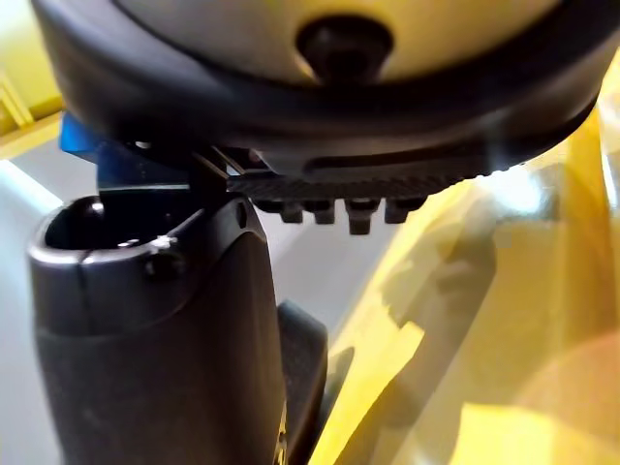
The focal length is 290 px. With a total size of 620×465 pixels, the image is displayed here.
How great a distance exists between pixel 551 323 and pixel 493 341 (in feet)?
0.077

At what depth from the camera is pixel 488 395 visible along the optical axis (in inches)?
3.17

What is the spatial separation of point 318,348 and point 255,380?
5.0 cm

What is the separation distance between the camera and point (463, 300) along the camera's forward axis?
109 millimetres

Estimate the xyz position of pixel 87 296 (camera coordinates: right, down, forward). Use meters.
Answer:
(-0.033, 0.009, 0.042)

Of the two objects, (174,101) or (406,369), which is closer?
(174,101)

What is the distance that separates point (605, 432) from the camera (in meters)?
0.061

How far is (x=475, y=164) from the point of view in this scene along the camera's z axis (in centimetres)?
6.5

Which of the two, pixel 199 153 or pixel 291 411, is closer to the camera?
pixel 199 153

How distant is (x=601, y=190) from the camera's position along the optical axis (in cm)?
10.9

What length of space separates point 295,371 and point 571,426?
0.075 meters

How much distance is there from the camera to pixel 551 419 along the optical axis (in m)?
0.068

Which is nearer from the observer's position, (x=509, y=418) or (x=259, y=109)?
(x=259, y=109)

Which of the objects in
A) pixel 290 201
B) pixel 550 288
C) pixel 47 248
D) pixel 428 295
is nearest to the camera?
pixel 47 248

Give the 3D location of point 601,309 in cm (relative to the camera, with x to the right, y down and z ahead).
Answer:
(6.2, 1.6, 6.2)

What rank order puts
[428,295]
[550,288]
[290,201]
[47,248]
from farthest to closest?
[428,295] > [290,201] > [550,288] > [47,248]

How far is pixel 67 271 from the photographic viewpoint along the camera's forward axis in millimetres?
42

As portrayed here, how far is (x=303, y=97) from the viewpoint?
0.164 ft

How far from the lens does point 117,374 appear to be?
46 millimetres

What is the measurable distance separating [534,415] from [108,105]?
114 mm

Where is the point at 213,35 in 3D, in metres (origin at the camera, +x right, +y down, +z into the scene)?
(-0.015, -0.030, 0.043)

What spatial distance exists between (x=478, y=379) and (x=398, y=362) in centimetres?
2.7

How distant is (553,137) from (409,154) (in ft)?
0.108
